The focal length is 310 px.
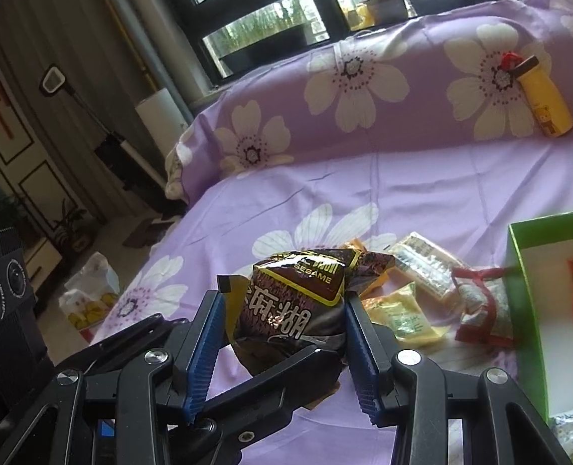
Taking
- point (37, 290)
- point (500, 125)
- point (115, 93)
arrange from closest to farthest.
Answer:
1. point (500, 125)
2. point (115, 93)
3. point (37, 290)

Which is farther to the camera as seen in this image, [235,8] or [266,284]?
[235,8]

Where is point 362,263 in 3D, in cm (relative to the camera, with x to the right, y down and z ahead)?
(3.1, 1.3, 12.4)

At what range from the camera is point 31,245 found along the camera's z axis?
1.670m

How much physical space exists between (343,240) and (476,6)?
1.989 feet

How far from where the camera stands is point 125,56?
1157 millimetres

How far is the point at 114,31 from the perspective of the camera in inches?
42.24

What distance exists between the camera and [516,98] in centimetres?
41.6

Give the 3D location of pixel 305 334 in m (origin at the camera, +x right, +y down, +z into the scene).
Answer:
(0.007, 0.036, 0.105)

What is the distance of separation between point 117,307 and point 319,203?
0.427 m

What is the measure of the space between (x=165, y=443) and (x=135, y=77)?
1571 millimetres

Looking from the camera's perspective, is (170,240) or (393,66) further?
(170,240)

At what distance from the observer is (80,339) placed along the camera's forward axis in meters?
1.237

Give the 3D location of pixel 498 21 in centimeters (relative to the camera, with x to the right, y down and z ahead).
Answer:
(43.3, -41.7, 40.1)

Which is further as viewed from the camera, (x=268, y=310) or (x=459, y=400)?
(x=268, y=310)

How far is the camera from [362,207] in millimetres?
462

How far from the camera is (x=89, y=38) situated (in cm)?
111.6

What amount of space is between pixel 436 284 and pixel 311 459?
208 mm

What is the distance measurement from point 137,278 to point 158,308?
0.462 ft

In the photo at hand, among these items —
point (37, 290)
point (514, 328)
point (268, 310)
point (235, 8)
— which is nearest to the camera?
point (268, 310)

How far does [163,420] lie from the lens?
6.7 centimetres

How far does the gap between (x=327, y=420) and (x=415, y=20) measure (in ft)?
2.362

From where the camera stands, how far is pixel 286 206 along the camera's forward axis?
54.5cm
